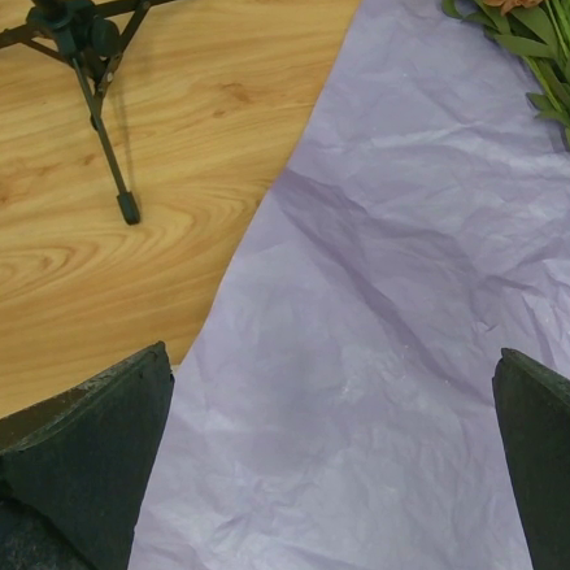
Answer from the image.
Input: If horizontal pixel positions are counted from the image's left edge, is the leafy peach rose branch at (555,17)'s value larger or smaller than the gripper's?
A. larger
B. smaller
Output: A.
Input: If the hand sits mid-frame, which side of it, right or left, has less room to spare because of the leafy peach rose branch at (555,17)?
A. right
B. left
Output: A.
